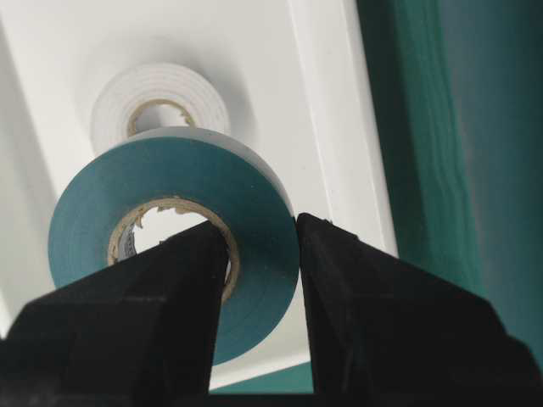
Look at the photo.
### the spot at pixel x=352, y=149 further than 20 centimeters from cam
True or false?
true

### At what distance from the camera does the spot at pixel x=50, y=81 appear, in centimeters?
around 30.3 centimeters

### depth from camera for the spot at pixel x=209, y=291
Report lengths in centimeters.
around 12.9 centimeters

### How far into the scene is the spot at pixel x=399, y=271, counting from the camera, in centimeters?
around 10.2 centimeters

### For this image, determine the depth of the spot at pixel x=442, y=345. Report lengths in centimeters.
around 7.8 centimeters

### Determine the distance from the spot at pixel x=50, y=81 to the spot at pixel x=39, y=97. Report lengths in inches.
around 0.4 inches

